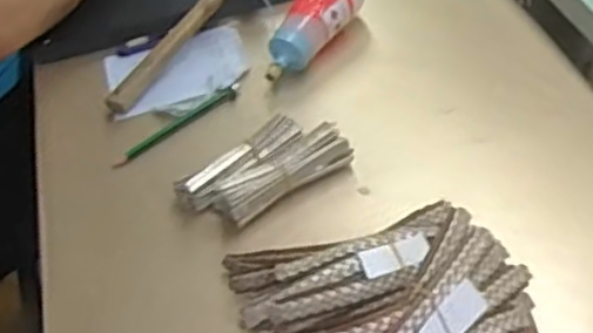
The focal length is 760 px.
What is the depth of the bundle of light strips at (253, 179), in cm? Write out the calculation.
Edge pixels: (187, 211), (336, 126)
Physical size ~ 14.8 cm
Size in pixels = sqrt((336 - 187)**2 + (211 - 126)**2) = 172 px
Depth = focal length * physical size / size in pixels = 760 * 14.8 / 172 = 65.4 cm
